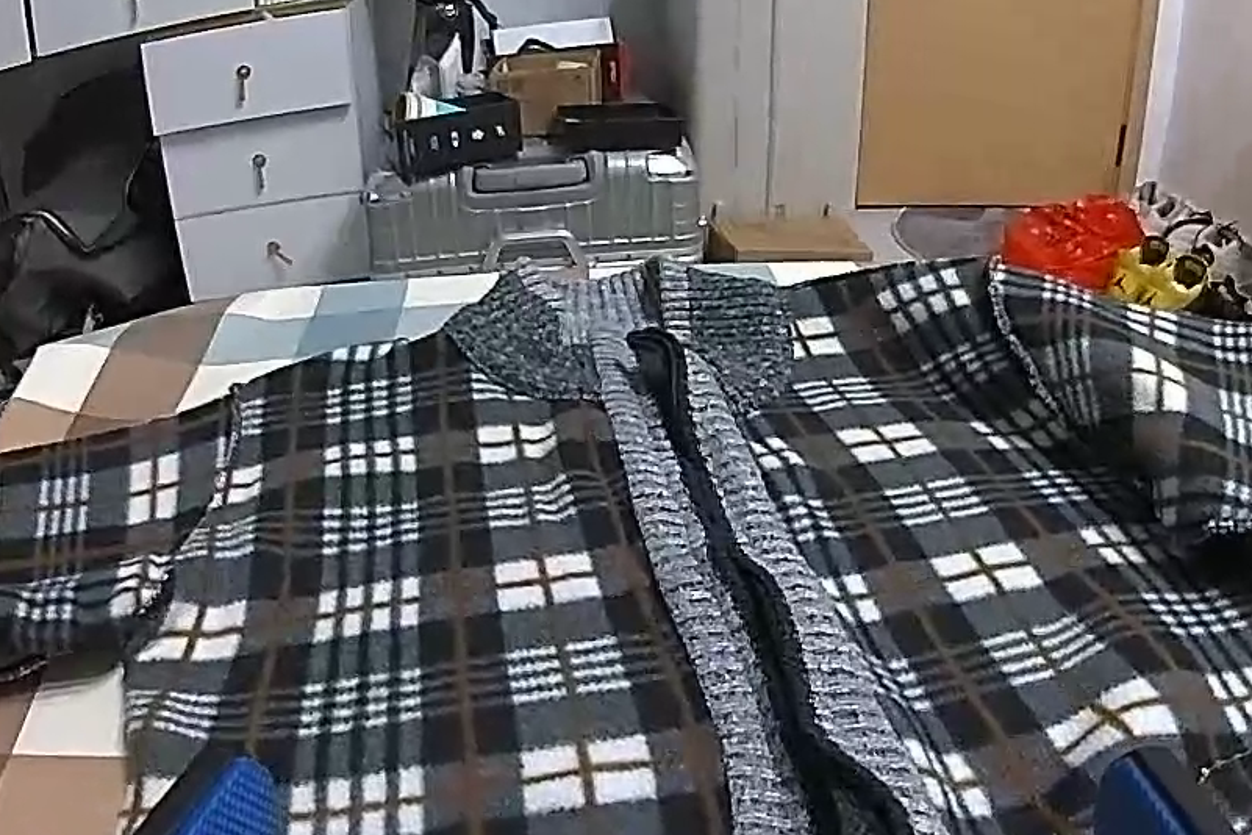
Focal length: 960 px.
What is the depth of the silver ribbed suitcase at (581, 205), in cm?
131.2
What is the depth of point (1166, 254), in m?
1.600
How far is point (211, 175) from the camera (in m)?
1.346
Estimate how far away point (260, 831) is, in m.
0.102
